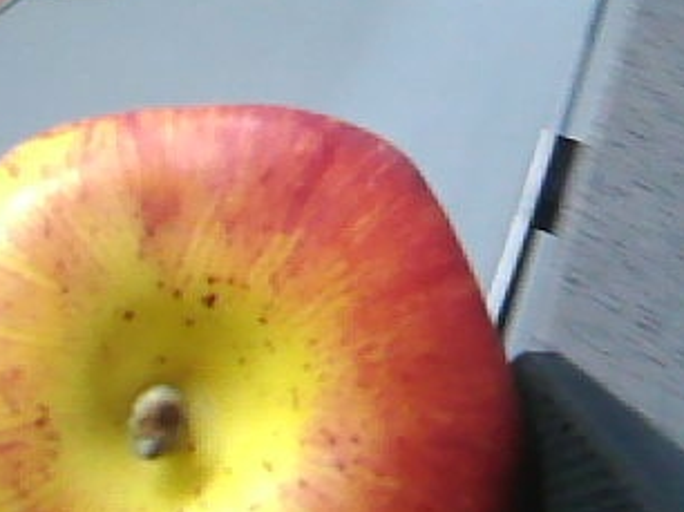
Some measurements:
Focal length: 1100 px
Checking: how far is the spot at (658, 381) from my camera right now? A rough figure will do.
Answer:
36 cm
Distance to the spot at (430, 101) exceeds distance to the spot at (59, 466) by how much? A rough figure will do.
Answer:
150 cm
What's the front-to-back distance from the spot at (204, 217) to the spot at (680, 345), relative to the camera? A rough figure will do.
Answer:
26 cm
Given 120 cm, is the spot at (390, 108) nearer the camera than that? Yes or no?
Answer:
no
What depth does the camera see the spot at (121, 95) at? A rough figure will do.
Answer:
155 cm
